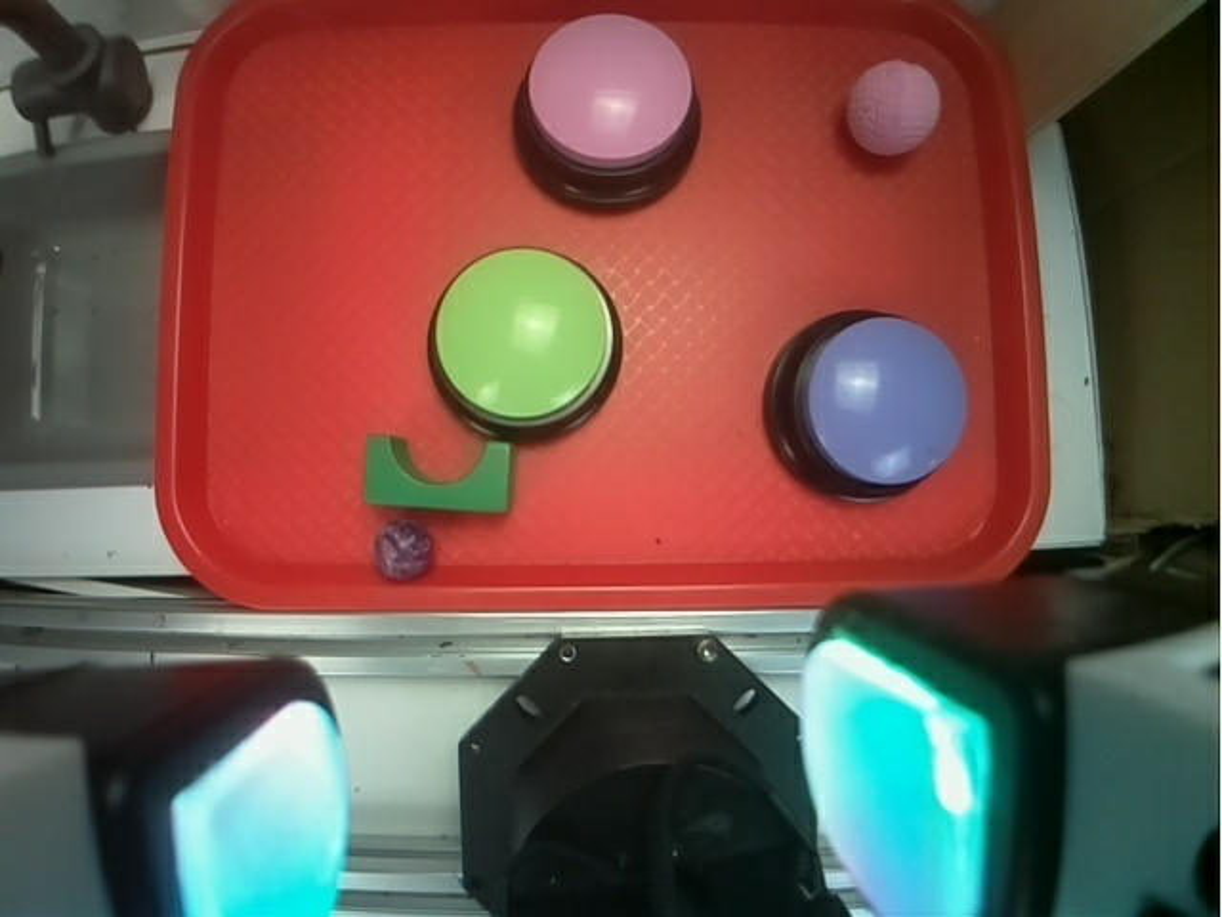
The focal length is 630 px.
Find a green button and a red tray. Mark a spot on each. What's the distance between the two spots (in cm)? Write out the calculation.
Green button: at (522, 339), depth ≈ 26.4 cm
Red tray: at (210, 287), depth ≈ 30.1 cm
Difference in the image plane ≈ 16.1 cm
Depth difference = 30.1 - 26.4 = 3.7 cm
Straight-line distance = √(difference in the image plane² + depth difference²) = √(16.1² + 3.7²) = 16.5 cm
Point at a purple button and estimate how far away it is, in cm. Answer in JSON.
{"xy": [883, 402], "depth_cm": 26.1}
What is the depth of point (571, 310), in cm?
26.5
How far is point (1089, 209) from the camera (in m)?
0.30
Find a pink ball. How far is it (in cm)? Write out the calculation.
Location: (892, 104)
Edges: (893, 60), (893, 155)
Apparent span = 155 - 60 = 95 px
Real span ≈ 4.2 cm
Distance = focal length · real span / apparent span = 630 · 4.2 / 95 = 27.9 cm
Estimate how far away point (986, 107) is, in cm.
29.2
